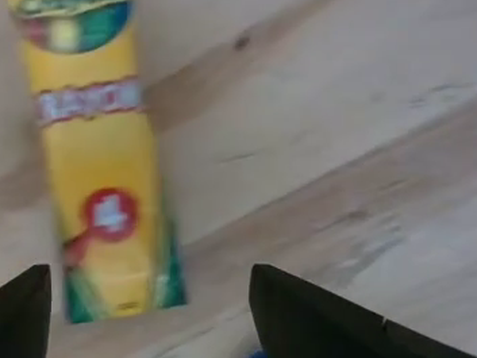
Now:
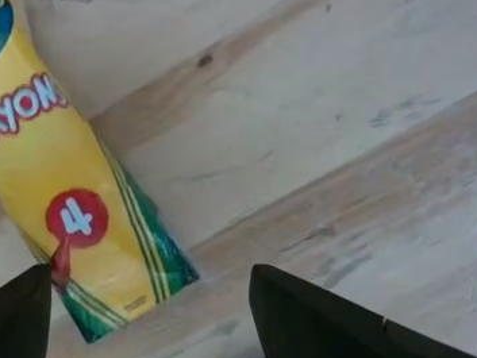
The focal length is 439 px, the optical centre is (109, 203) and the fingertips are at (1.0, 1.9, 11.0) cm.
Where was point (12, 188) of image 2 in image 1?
[65, 168]
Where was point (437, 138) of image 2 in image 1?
[476, 120]
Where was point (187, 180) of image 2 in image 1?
[222, 161]
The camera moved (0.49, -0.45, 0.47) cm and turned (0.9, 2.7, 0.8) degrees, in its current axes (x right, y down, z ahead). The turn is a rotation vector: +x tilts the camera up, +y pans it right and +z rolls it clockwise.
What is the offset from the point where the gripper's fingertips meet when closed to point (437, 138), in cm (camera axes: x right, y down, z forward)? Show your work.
Same point in image 1: (476, 120)
Lens distortion: small
With the camera's turn undone = (476, 120) rotated by (-0.9, -2.7, -0.8) degrees = (440, 125)
Parallax in y = 125 - 138 = -13 px
Pixels from centre = 125 - 203 = -78 px
Depth = (focal length * move down - pixels from centre * move ahead) / parallax = (439 * (-0.45) - (-78) * 0.47) / (-13) = (-197.55 - (-36.66)) / (-13) = -160.89 / (-13) = 12.4 cm
Right of the camera = (x - centre x) * depth / focal length = (437 - 109) * 12.4 / 439 = 9.3 cm
Down from the camera = (y - centre y) * depth / focal length = (138 - 203) * 12.4 / 439 = -1.8 cm
Offset = (right, down, depth) - fingertips = (9.3, -1.8, 12.4) - (1.0, 1.9, 11.0) = (8.3, -3.7, 1.4) cm
Between the fingers? no
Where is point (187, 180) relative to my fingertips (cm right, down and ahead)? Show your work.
Same point in image 1: (222, 161)
Lens distortion: small
With the camera's turn undone = (222, 161) rotated by (-0.9, -2.7, -0.8) degrees = (200, 167)
Parallax in x = 200 - 187 = 13 px
Pixels from centre = 200 - 109 = 91 px
Depth = (focal length * move right - pixels from centre * move ahead) / parallax = (439 * 0.49 - 91 * 0.47) / 13 = (215.11 - 42.77) / 13 = 172.34 / 13 = 13.3 cm
Right of the camera = (x - centre x) * depth / focal length = (187 - 109) * 13.3 / 439 = 2.4 cm
Down from the camera = (y - centre y) * depth / focal length = (180 - 203) * 13.3 / 439 = -0.7 cm
Offset = (right, down, depth) - fingertips = (2.4, -0.7, 13.3) - (1.0, 1.9, 11.0) = (1.4, -2.6, 2.3) cm
Between the fingers? no
